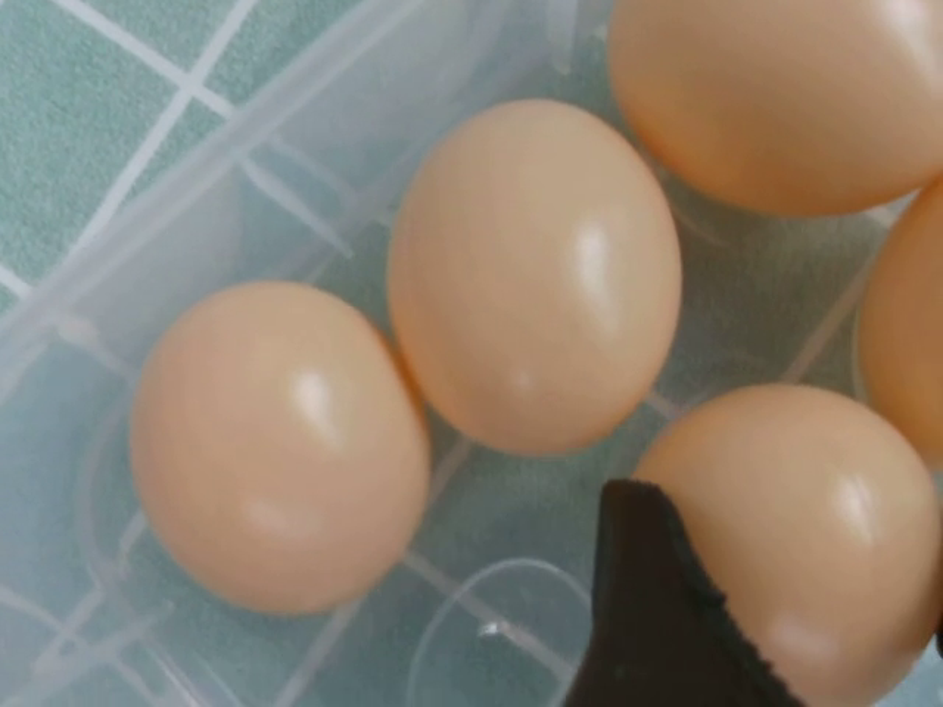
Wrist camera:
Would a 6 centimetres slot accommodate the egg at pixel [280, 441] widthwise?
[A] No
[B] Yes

B

